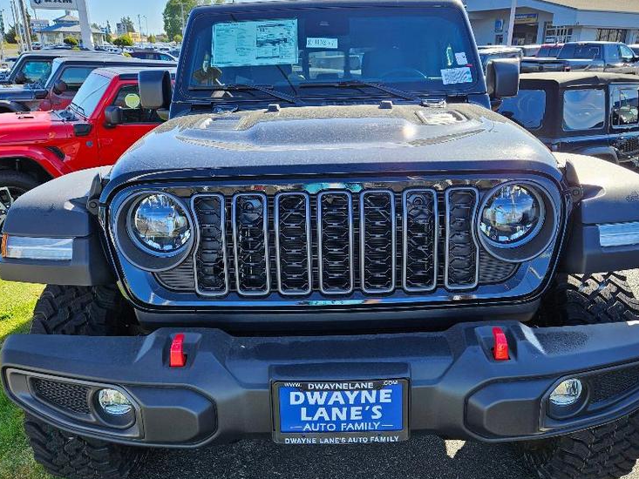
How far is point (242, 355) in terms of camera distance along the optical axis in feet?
5.93

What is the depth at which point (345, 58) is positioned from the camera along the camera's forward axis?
3.10 meters

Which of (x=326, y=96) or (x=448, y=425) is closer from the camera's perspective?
(x=448, y=425)

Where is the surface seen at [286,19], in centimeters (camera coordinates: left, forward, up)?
(18, 318, 121)

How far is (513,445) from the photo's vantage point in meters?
2.63

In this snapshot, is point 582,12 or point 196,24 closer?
point 196,24

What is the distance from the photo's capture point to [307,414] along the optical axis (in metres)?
1.81

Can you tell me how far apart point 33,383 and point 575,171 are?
78.9 inches

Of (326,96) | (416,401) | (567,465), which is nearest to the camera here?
(416,401)

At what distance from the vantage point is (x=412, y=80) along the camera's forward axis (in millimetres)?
3049

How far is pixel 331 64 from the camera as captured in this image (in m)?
3.08

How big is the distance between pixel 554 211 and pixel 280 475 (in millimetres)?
1654

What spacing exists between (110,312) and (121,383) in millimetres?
529

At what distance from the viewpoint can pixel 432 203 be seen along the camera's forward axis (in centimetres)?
189

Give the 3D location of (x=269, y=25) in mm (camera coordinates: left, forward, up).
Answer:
(269, 3160, 1164)

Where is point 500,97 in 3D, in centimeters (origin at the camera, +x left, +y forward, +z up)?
(-106, 336, 83)

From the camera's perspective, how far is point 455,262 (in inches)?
77.7

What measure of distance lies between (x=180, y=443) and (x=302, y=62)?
2.05 metres

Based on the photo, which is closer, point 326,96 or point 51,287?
point 51,287

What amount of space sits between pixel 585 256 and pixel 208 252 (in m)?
1.29

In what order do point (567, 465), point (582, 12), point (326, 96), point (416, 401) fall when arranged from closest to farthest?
point (416, 401) < point (567, 465) < point (326, 96) < point (582, 12)

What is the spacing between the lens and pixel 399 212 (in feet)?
6.20

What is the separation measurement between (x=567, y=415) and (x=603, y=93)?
5.10 m
